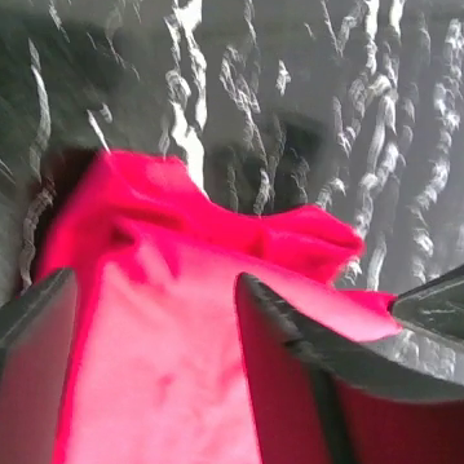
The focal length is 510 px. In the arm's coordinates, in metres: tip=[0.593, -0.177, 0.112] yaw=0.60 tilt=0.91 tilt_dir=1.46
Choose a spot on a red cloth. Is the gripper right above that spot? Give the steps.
Red cloth: at (158, 445)
Going straight down, the gripper lands at: (22, 225)
Gap right in the image ≈ 0.059 m
Gap up in the image ≈ -0.124 m
Image right, in the arm's axes = (cos(yaw), sin(yaw)) = (cos(0.60), sin(0.60)) = (0.825, 0.565)
Image up, in the arm's axes = (-sin(yaw), cos(yaw)) = (-0.565, 0.825)
Move = gap right × image right + gap up × image up = 0.059 × (0.825, 0.565) + (-0.124) × (-0.565, 0.825) = (0.119, -0.069) m
New position = tip + move = (0.593, -0.177) + (0.119, -0.069) = (0.712, -0.246) m
Length of the move = √(0.119² + (-0.069)²) = 0.138 m
Lined up (within 0.02 m)? 0.138 ≥ 0.02, so no
